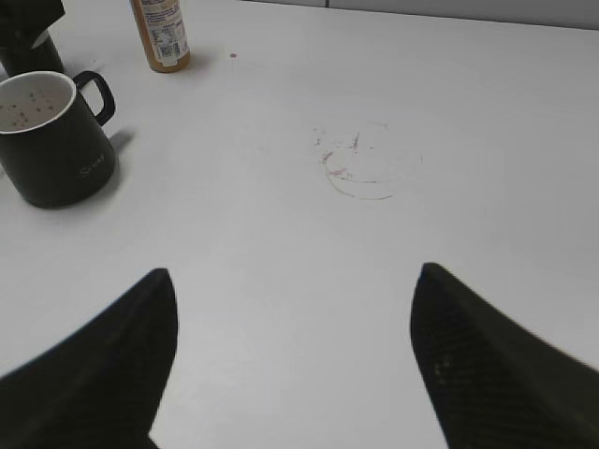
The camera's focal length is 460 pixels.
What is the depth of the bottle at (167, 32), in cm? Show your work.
Real size ≈ 4.8 cm
Edges: (141, 38), (184, 29)
Apparent size = √((184 − 141)² + (38 − 29)²) = 44 px
Distance from the camera = focal length × real size ÷ apparent size = 460 × 4.8 ÷ 44 = 50.2 cm
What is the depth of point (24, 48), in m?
0.48
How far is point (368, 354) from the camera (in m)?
0.33
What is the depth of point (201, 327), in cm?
34.0
